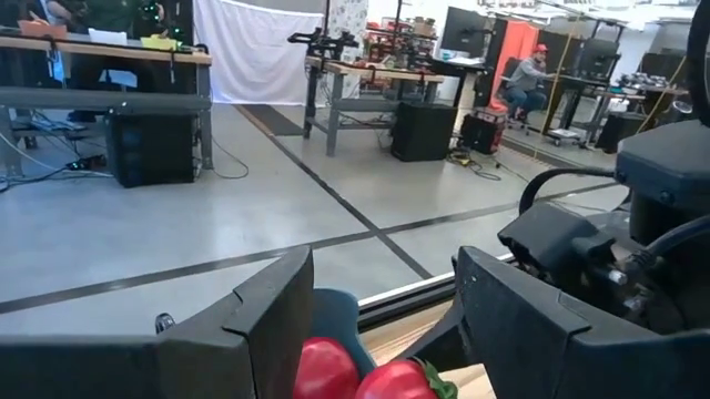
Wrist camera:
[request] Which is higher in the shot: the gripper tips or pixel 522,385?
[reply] the gripper tips
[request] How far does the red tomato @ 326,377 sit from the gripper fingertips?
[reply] 18.8 cm
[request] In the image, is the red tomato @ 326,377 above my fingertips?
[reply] no
